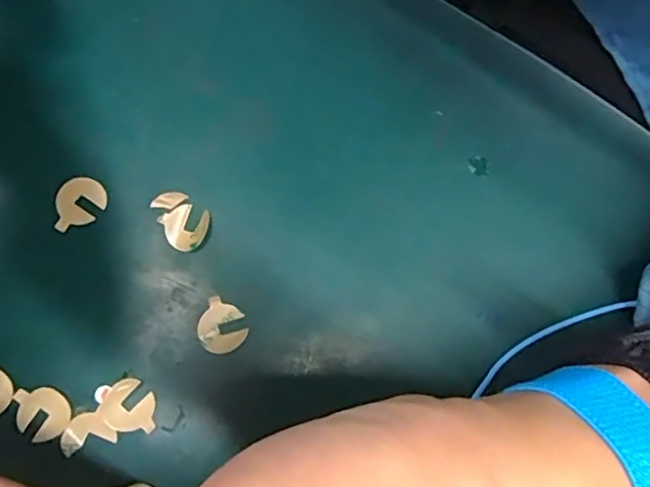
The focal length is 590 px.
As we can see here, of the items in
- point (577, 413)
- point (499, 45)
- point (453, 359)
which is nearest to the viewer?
point (577, 413)

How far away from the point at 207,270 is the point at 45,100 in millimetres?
88

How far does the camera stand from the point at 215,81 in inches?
9.01

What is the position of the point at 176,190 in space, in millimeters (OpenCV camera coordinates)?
(-55, -20, 219)

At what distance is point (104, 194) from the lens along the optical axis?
8.53 inches

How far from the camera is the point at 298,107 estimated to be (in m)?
0.230

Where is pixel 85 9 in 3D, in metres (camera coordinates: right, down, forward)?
(-0.093, -0.091, 0.230)

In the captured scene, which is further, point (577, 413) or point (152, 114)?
point (152, 114)

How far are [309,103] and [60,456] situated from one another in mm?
153

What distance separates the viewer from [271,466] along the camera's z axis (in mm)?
109

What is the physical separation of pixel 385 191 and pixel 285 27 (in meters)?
0.076

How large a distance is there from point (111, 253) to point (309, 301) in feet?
0.242

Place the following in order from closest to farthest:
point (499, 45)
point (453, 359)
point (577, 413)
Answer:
point (577, 413) → point (453, 359) → point (499, 45)

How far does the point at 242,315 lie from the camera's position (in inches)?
8.37

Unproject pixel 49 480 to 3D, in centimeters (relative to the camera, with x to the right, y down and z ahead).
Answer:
(-9.1, 7.8, 19.5)

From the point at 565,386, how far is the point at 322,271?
0.097m

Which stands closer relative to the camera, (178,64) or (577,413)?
(577,413)

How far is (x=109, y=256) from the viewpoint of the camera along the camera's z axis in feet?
0.704

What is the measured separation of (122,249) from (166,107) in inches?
2.22

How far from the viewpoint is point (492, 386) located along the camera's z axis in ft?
0.685

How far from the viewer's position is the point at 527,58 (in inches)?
9.35

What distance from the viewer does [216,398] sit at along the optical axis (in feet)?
0.676
